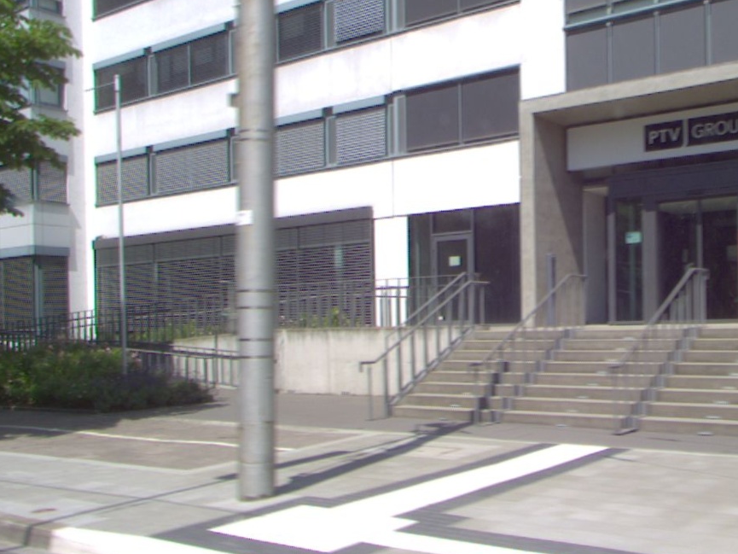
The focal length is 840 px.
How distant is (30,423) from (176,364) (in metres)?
6.27

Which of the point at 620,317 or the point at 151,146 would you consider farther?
the point at 151,146

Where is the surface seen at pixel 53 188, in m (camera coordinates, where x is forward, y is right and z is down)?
(31.18, -10.35, -2.81)

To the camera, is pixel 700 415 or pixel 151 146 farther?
pixel 151 146

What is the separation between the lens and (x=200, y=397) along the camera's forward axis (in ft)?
55.6

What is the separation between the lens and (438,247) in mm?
21099

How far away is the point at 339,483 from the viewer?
7932 millimetres

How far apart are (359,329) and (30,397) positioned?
691 centimetres

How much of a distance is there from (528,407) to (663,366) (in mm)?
1994

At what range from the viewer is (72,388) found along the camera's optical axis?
16.7m

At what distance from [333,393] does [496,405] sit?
5934 mm

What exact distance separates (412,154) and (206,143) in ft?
27.7

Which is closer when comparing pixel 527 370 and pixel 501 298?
pixel 527 370

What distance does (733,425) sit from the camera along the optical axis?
9.30 m

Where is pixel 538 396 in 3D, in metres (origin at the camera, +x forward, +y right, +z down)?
(11.88, 2.45, 1.66)

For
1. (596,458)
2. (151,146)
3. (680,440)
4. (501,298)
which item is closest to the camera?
(596,458)

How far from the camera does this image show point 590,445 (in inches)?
369

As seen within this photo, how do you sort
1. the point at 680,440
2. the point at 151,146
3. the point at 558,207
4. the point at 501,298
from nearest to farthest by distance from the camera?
1. the point at 680,440
2. the point at 558,207
3. the point at 501,298
4. the point at 151,146

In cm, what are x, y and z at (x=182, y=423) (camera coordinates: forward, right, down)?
(1374, -282, 220)

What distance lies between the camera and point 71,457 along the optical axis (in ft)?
35.8

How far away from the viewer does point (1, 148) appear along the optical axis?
49.0ft

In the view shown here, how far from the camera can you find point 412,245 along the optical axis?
2190 cm

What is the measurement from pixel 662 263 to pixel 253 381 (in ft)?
34.5
